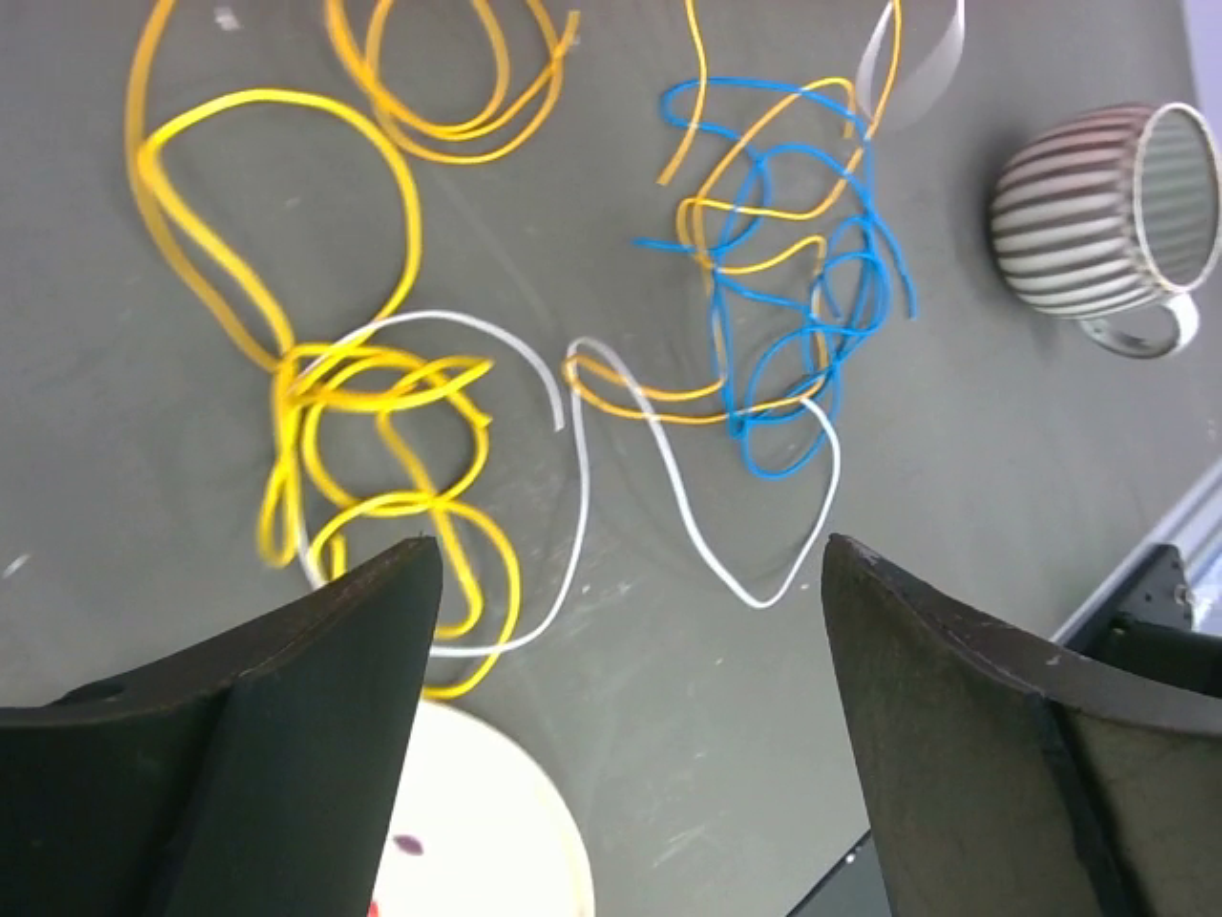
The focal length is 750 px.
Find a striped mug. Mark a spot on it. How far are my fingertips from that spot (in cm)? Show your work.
Where the fingertips would meet: at (625, 555), depth ≈ 14.9 cm
Striped mug: at (1104, 224), depth ≈ 33.4 cm
Forward = object depth - fingertip depth = 33.4 - 14.9 = 18.5 cm
Right of the fingertips ≈ 21.8 cm
Down from the fingertips ≈ -12.6 cm
Straight-line distance = sqrt(forward^2 + right^2 + down^2) = sqrt(18.5^2 + 21.8^2 + (-12.6)^2) = 31.2 cm
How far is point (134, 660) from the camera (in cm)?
20.5
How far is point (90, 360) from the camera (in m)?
0.197
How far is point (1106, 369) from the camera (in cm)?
46.2
